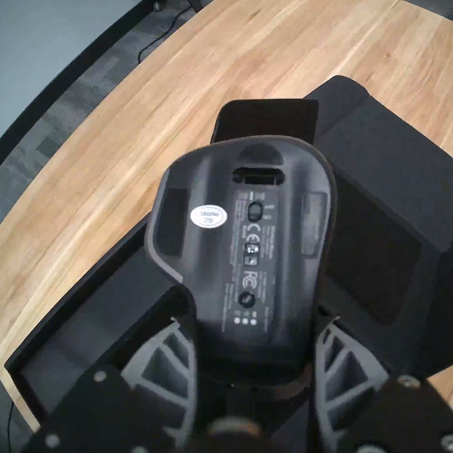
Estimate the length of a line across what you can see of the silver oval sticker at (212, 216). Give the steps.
Actual span ≈ 1.5 cm
Edges: (190, 216), (227, 216)
Span in the image = 227 − 190 = 37 px
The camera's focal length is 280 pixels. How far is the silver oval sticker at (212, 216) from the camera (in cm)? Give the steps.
Distance = focal length × actual span / span in the image = 280 × 1.5 / 37 = 11.4 cm
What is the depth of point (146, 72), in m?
0.46
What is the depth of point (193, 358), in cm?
8.7
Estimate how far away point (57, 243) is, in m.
0.38
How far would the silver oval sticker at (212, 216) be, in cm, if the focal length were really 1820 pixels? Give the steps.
Distance = focal length × actual span / span in the image = 1820 × 1.5 / 37 = 73.8 cm
